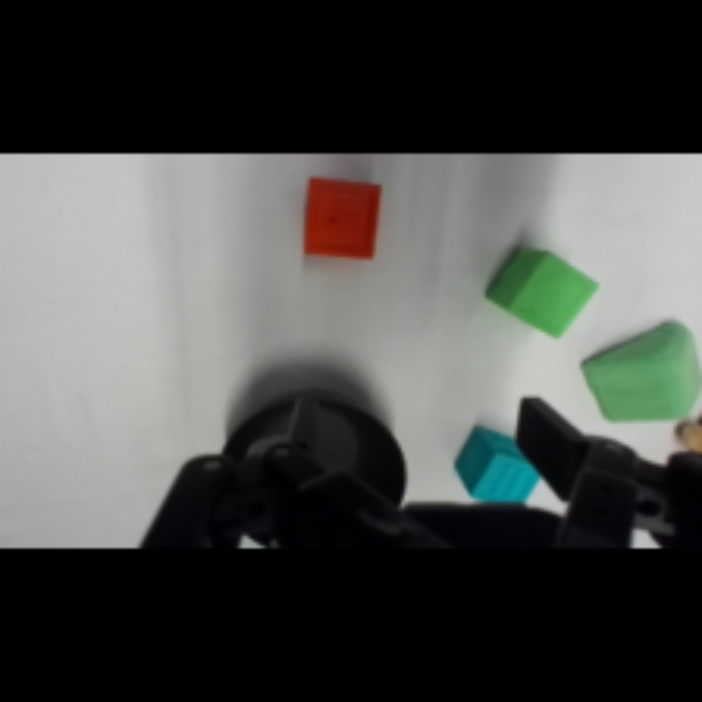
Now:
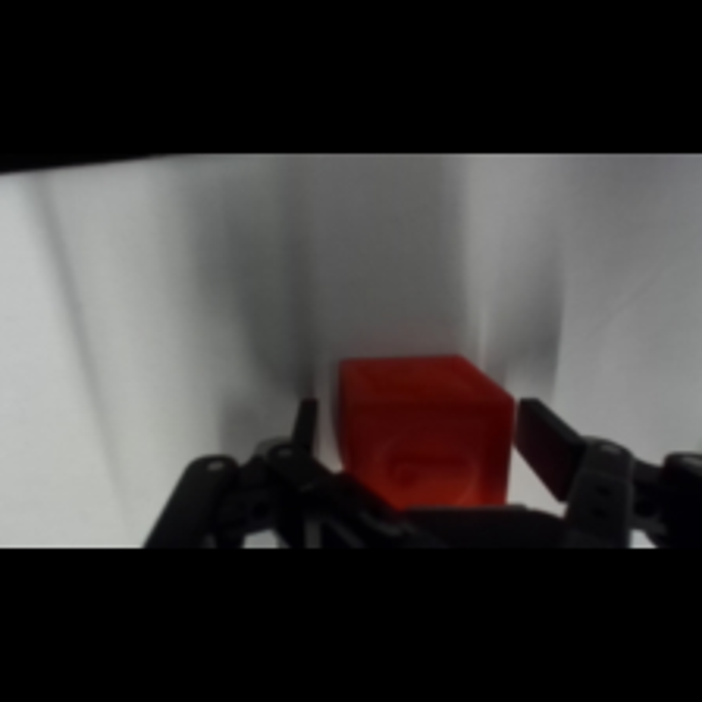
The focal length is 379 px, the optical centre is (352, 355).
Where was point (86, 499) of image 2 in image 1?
[172, 246]
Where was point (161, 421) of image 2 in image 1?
[218, 205]
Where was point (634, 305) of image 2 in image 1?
[463, 175]
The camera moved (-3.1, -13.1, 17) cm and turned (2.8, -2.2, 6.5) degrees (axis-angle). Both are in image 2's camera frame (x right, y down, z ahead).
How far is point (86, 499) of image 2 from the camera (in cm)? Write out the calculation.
Same point in image 1: (172, 246)
Lens distortion: small
Without the rotation = (172, 246) rotated by (-2.8, 2.2, -6.5) degrees = (182, 287)
Shift in y = 287 − 499 = -212 px
Pixels from centre = 287 − 355 = -68 px
Depth = (focal length × move down − pixels from centre × move ahead) / shift = (379 × (-13.1) − (-68) × 17) / (-212) = (-4964.9 − (-1156)) / (-212) = -3808.9 / (-212) = 18.0 cm
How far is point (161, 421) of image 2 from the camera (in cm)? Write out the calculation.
Same point in image 1: (218, 205)
Lens distortion: small
Without the rotation = (218, 205) rotated by (-2.8, 2.2, -6.5) degrees = (222, 243)
Shift in y = 243 − 421 = -178 px
Pixels from centre = 243 − 355 = -112 px
Depth = (focal length × move down − pixels from centre × move ahead) / shift = (379 × (-13.1) − (-112) × 17) / (-178) = (-4964.9 − (-1904)) / (-178) = -3060.9 / (-178) = 17.2 cm
